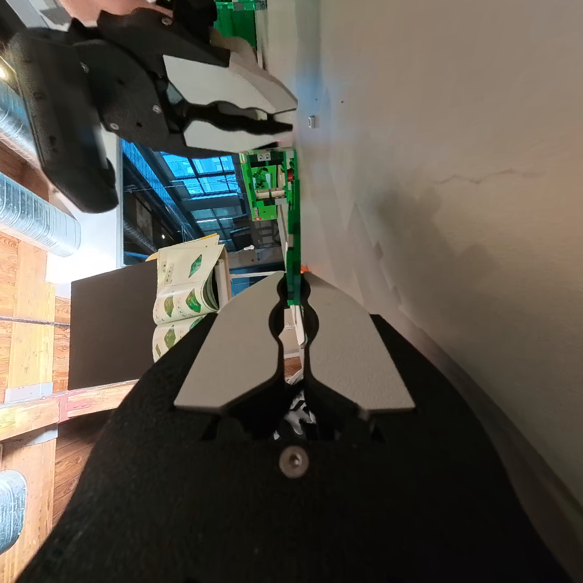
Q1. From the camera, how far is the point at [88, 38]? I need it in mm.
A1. Close to 149 millimetres.

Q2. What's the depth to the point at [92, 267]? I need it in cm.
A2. I'd estimate 277.4 centimetres.

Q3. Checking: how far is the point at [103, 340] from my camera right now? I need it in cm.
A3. About 61.4 centimetres from the camera.

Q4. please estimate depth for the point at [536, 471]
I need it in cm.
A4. Estimated at 6.0 centimetres.

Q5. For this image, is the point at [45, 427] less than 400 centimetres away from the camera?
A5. yes

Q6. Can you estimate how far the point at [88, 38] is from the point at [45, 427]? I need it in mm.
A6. approx 3471 millimetres

